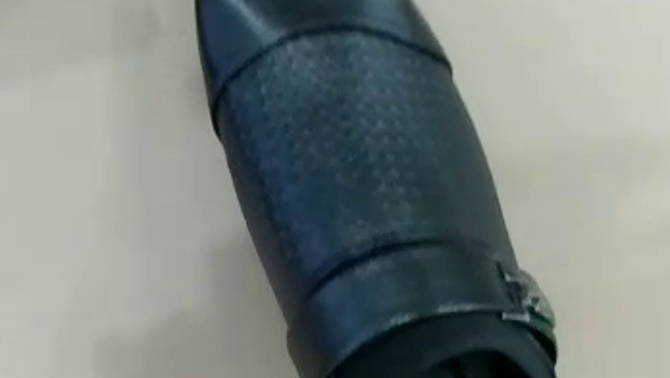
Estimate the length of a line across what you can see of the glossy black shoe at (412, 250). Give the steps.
Actual size ≈ 7.6 cm
Edge pixels: (282, 304), (501, 214)
Size in the image = √((501 - 282)² + (304 - 214)²) = 237 px
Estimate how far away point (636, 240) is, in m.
0.275
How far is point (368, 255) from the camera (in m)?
0.191
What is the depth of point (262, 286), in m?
0.262
